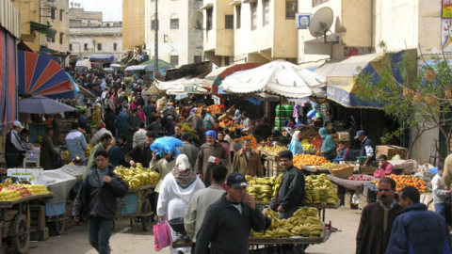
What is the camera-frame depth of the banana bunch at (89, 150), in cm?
1618.8
